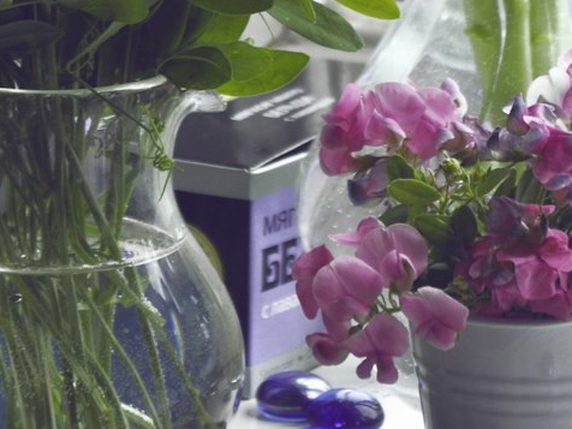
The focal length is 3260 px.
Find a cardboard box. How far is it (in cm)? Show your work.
Position in the image: (258, 203)
Endpoints: (251, 388), (262, 99)
Span in pixels = √((262 - 251)² + (388 - 99)²) = 289 px
Real span ≈ 8.1 cm
Depth = focal length × real span / span in pixels = 3260 × 8.1 / 289 = 91.4 cm
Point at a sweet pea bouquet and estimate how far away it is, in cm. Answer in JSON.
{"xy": [512, 206], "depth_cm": 77.7}
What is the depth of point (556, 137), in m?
0.78
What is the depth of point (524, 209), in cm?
77.8
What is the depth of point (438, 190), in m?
0.79
